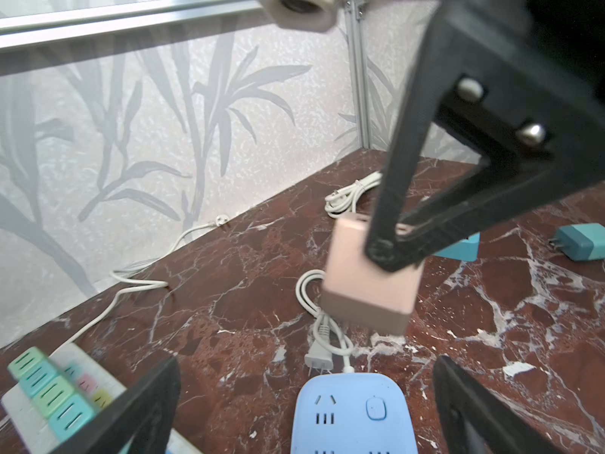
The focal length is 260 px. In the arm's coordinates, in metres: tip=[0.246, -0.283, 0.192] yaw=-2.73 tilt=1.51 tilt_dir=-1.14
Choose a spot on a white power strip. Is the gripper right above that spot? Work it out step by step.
White power strip: pixel (39, 439)
Where the gripper would land: below the picture
Error right in the picture ≈ -0.312 m
Error up in the picture ≈ 0.068 m
Picture right, in the arm's axes = (cos(yaw), sin(yaw)) = (cos(-2.73), sin(-2.73)) = (-0.916, -0.400)
Picture up, in the arm's axes = (-sin(yaw), cos(yaw)) = (0.400, -0.916)
Move = error right × picture right + error up × picture up = -0.312 × (-0.916, -0.400) + 0.068 × (0.400, -0.916) = (0.313, 0.063) m
Goal = tip + move = (0.246, -0.283) + (0.313, 0.063) = (0.559, -0.220) m
Length of the move = √(0.313² + 0.063²) = 0.319 m
Lined up (within 0.02 m)? 0.319 ≥ 0.02, so no
